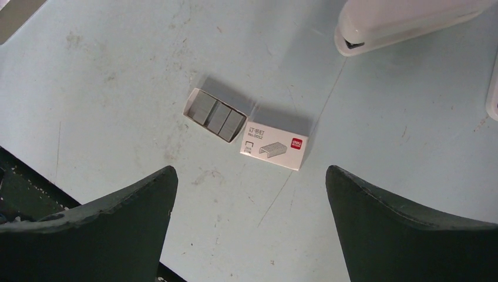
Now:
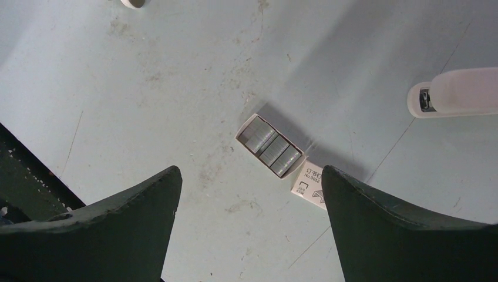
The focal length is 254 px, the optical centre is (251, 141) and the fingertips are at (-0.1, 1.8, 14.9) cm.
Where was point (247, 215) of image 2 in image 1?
[211, 184]
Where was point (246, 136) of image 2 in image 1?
[193, 110]
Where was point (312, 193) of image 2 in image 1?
[258, 150]
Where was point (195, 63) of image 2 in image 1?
[141, 55]
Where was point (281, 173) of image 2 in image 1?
[229, 138]
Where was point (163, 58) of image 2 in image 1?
[114, 58]
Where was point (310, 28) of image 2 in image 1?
out of view
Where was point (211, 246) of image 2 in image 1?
[187, 219]
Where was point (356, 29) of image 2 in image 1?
out of view
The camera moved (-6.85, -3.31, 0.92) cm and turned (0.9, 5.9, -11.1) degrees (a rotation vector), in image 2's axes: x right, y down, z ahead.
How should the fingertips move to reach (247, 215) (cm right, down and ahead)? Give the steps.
Match in image 1: (211, 184)
Lens distortion: small
With the camera's turn undone = (211, 184) rotated by (-0.9, -5.9, 11.1) degrees = (175, 178)
Parallax in x = 175 - 247 = -72 px
Pixels from centre = 175 - 251 = -76 px
Depth = (focal length * move right - pixels from centre * move ahead) / parallax = (254 * (-6.85) - (-76) * 0.92) / (-72) = (-1739.9 - (-69.92)) / (-72) = -1669.98 / (-72) = 23.2 cm
Right of the camera = (x - centre x) * depth / focal length = (247 - 251) * 23.2 / 254 = -0.4 cm
Down from the camera = (y - centre y) * depth / focal length = (215 - 141) * 23.2 / 254 = 6.8 cm
From the fingertips = (right, down, depth) - fingertips = (-0.4, 6.8, 23.2) - (-0.1, 1.8, 14.9) = (-0.3, 5.0, 8.3) cm
Would the fingertips close on that exact spot? no
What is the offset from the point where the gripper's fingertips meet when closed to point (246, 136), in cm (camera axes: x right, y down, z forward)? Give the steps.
Match in image 1: (193, 110)
Lens distortion: small
With the camera's turn undone = (193, 110) rotated by (-0.9, -5.9, 11.1) degrees = (172, 100)
Parallax in x = 172 - 246 = -74 px
Pixels from centre = 172 - 251 = -79 px
Depth = (focal length * move right - pixels from centre * move ahead) / parallax = (254 * (-6.85) - (-79) * 0.92) / (-74) = (-1739.9 - (-72.68)) / (-74) = -1667.22 / (-74) = 22.5 cm
Right of the camera = (x - centre x) * depth / focal length = (246 - 251) * 22.5 / 254 = -0.4 cm
Down from the camera = (y - centre y) * depth / focal length = (136 - 141) * 22.5 / 254 = -0.4 cm
From the fingertips = (right, down, depth) - fingertips = (-0.4, -0.4, 22.5) - (-0.1, 1.8, 14.9) = (-0.3, -2.2, 7.6) cm
Would the fingertips close on that exact spot? no
